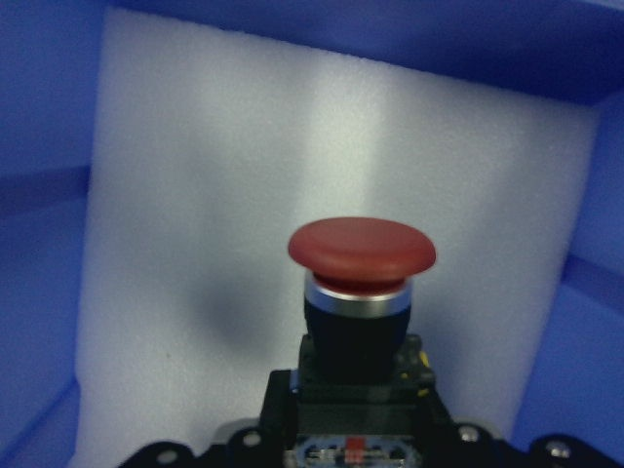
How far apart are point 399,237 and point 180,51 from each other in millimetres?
96

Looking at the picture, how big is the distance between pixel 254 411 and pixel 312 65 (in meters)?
0.132

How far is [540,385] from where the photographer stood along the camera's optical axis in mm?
171

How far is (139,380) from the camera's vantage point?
175 mm

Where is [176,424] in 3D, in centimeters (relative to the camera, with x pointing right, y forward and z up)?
(-5.4, 17.9, -7.5)

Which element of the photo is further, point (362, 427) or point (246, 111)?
point (246, 111)

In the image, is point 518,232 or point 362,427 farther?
point 518,232

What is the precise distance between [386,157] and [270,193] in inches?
1.71

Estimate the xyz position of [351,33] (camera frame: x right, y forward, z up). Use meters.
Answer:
(0.012, 0.145, 0.064)

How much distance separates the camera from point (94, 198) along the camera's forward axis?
16.1cm

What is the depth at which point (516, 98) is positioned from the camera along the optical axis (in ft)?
0.523

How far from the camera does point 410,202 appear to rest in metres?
0.165

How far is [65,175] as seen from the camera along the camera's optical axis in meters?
0.144

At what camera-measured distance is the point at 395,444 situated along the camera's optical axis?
0.129 meters

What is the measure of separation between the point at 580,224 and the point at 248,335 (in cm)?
12.9

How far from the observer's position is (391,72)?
0.514ft
